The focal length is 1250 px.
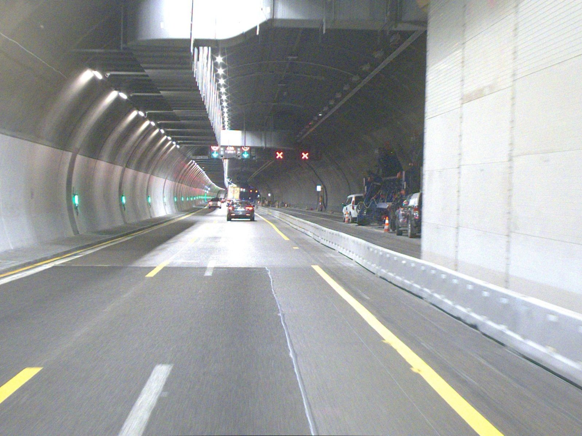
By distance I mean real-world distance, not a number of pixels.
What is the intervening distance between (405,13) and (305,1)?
2462 millimetres

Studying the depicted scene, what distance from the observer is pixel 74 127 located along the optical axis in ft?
133

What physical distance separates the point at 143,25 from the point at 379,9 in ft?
19.5

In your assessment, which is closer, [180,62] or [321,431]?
[321,431]

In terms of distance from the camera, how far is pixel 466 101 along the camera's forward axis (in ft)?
70.1

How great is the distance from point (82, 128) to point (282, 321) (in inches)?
1110

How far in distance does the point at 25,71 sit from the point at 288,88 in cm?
4681

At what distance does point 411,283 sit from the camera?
21.0m

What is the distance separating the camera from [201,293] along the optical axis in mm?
19485

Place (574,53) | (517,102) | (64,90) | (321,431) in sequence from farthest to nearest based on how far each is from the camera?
(64,90), (517,102), (574,53), (321,431)

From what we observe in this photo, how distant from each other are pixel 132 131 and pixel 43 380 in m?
46.7

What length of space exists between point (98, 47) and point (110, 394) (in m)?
24.1

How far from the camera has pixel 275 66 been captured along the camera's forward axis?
207 ft

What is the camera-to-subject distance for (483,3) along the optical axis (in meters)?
19.9

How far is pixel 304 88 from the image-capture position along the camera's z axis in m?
76.2

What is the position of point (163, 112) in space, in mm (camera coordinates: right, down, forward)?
(-5837, -4834, 57137)

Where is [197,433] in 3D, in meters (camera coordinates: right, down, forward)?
(-0.59, 1.37, 7.95)

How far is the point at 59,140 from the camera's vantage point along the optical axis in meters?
38.7

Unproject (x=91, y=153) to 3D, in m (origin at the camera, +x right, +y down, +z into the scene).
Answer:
(-7.52, -2.43, 46.83)

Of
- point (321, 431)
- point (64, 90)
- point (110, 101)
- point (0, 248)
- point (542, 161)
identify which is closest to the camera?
point (321, 431)

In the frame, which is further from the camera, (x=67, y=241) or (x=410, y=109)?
(x=410, y=109)

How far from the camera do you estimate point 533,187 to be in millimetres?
15998

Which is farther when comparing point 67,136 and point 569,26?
point 67,136
